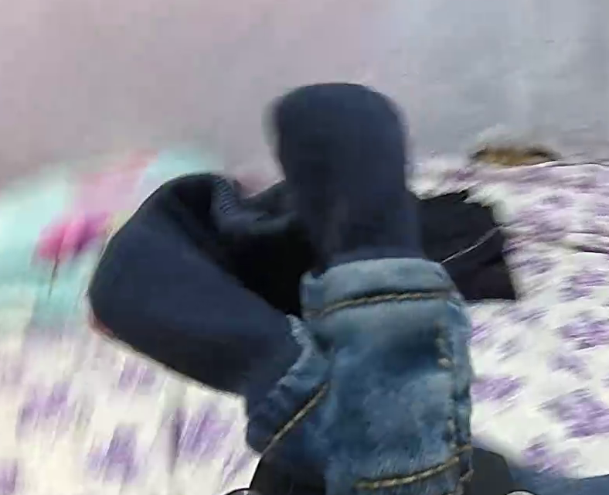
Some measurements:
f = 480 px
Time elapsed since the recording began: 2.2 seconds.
Query: The jeans at 393,377 vs the spot at 328,69, which is nearer the lens?
Result: the jeans at 393,377
Query: Determine whether the spot at 287,396 is positioned at a distance of less than 3 cm from the camera. Answer yes or no.
Result: no
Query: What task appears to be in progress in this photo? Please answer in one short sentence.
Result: Clothing appears to be being handled, possibly for folding or sorting.
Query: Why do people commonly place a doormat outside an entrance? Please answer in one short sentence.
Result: It allows people to wipe dirt from their shoes before entering.
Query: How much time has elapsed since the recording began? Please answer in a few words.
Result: 2.2 seconds
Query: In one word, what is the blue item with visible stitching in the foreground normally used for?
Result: Wearing
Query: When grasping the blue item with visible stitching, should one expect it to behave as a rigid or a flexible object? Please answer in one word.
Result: Flexible
